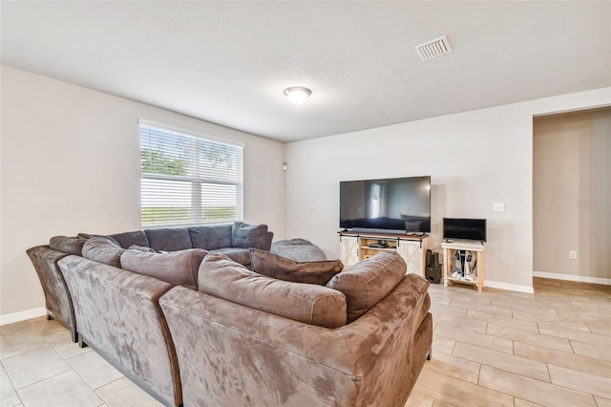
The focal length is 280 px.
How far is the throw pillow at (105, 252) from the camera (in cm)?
213.1
